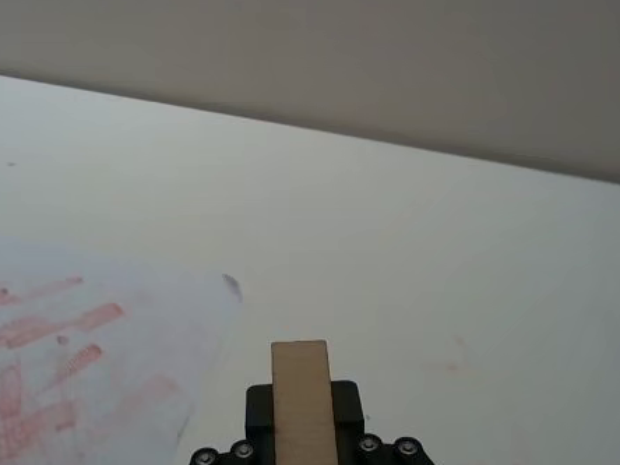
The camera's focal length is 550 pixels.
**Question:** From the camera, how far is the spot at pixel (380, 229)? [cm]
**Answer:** approx. 32.4 centimeters

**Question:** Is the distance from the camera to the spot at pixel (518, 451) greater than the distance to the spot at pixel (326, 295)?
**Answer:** no

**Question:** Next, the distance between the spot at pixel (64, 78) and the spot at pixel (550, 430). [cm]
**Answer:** approx. 44.8 centimeters

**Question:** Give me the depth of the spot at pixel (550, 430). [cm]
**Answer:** approx. 23.5 centimeters

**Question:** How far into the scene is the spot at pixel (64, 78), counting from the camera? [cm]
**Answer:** approx. 46.9 centimeters

